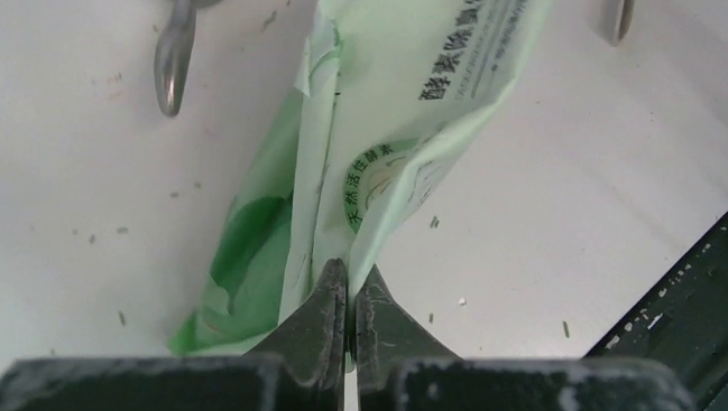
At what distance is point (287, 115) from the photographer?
23.1cm

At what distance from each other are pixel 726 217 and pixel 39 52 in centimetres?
47.9

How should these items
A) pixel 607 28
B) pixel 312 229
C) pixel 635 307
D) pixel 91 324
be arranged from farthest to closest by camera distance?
pixel 607 28 > pixel 635 307 > pixel 91 324 > pixel 312 229

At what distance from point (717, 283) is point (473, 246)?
0.523 ft

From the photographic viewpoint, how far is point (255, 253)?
222 mm

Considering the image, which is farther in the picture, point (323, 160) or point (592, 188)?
point (592, 188)

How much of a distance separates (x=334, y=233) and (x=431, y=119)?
52 millimetres

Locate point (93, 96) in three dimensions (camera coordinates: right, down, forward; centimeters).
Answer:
(-18.0, -7.2, 31.7)

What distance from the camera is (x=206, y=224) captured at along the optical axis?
295 millimetres

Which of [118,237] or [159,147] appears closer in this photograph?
[118,237]

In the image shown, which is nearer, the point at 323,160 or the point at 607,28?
the point at 323,160

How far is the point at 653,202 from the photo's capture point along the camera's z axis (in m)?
0.33

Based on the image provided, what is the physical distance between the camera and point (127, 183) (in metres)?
0.30

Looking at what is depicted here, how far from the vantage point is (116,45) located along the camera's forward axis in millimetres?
331

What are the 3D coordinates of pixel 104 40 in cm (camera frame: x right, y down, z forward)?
(-18.0, -11.4, 33.1)

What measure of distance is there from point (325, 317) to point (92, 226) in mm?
248

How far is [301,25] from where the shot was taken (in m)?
0.35

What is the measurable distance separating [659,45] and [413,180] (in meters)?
0.33

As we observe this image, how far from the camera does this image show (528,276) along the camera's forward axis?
30.1cm

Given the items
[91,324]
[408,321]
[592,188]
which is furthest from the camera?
[592,188]

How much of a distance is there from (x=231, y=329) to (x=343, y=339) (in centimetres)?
15.4

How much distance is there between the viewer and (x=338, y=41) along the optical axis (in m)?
0.21

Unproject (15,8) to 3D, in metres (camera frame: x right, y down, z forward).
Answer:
(-0.245, -0.138, 0.334)
